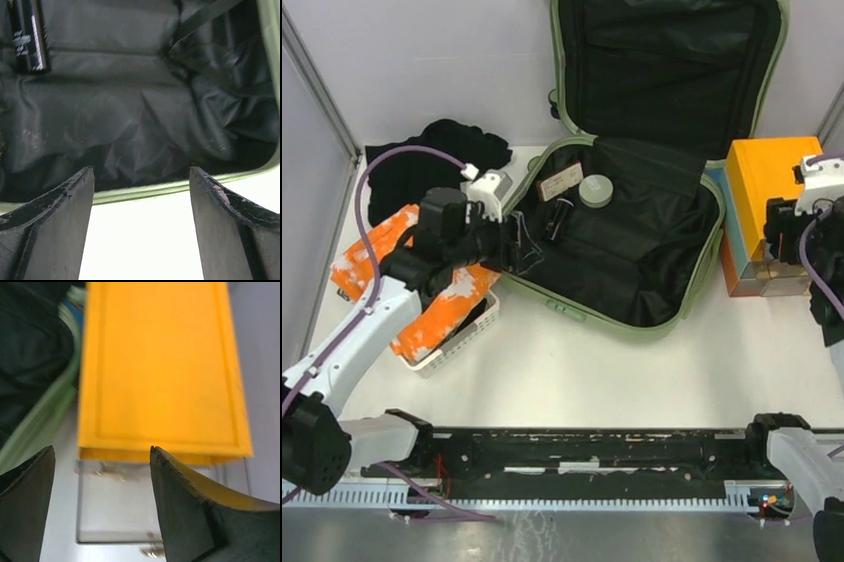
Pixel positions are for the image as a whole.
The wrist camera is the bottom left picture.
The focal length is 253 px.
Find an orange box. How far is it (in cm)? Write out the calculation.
Location: (161, 363)
Opposite edges: (81, 373), (240, 373)
Apparent span = 240 − 81 = 159 px
Actual span ≈ 16.2 cm
Distance = focal length × actual span / apparent span = 253 × 16.2 / 159 = 25.8 cm
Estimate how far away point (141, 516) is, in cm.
41.9
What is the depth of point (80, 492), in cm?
41.7
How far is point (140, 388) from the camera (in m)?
0.241
